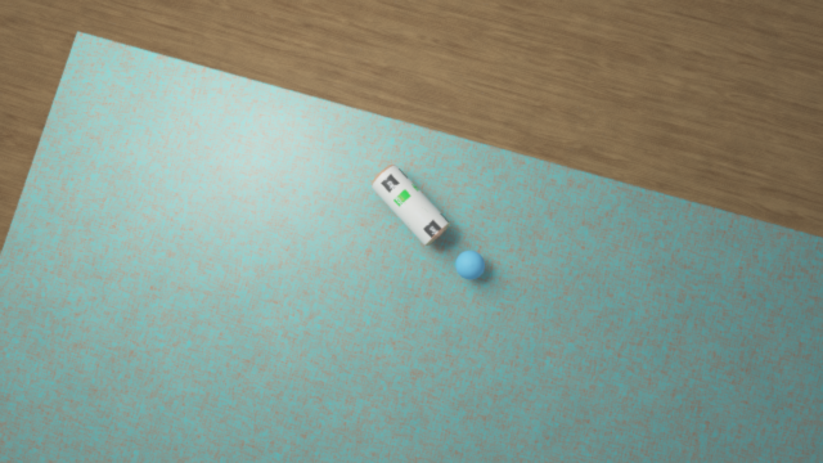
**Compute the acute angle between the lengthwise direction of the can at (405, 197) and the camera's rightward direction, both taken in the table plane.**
47 degrees.

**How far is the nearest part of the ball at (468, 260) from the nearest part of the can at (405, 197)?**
4.3 centimeters.

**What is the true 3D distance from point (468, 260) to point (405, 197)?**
13.6 centimeters.

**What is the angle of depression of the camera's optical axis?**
85 degrees.

